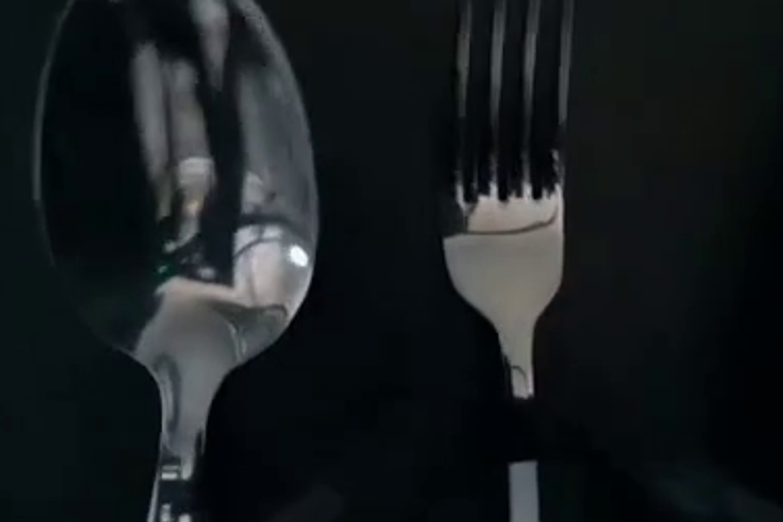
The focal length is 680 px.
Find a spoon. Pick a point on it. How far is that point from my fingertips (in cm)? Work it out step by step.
Where the fingertips would meet: pixel (512, 432), depth ≈ 11.0 cm
Spoon: pixel (175, 169), depth ≈ 9.5 cm
Ahead = object depth − fingertip depth = 9.5 − 11.0 = -1.5 cm
Right of the fingertips ≈ -4.9 cm
Down from the fingertips ≈ -4.0 cm
Distance = √(ahead² + right² + down²) = √((-1.5)² + (-4.9)² + (-4.0)²) = 6.5 cm
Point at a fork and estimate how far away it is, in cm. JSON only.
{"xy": [501, 196], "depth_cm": 10.2}
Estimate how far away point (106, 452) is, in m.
0.107
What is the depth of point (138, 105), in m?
0.093
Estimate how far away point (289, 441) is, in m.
0.108
